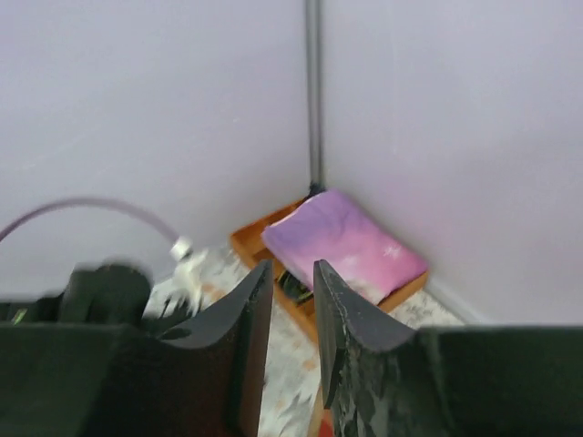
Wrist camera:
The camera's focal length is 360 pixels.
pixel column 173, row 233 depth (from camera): 31 inches
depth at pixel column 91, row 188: 25 inches
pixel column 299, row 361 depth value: 24 inches
